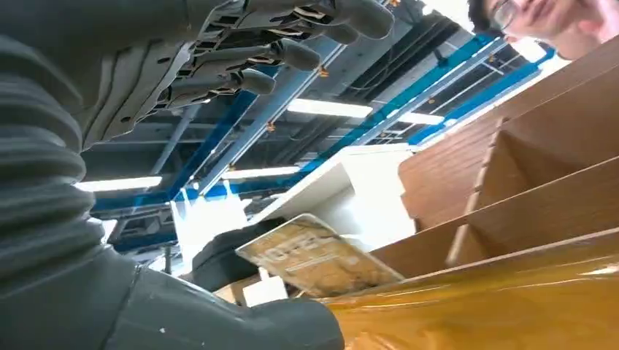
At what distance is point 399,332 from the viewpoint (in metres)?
0.11

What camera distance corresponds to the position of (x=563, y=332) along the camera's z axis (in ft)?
0.25

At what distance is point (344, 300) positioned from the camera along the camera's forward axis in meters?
0.13

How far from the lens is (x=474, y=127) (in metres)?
0.22

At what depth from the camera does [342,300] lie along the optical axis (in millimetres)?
134
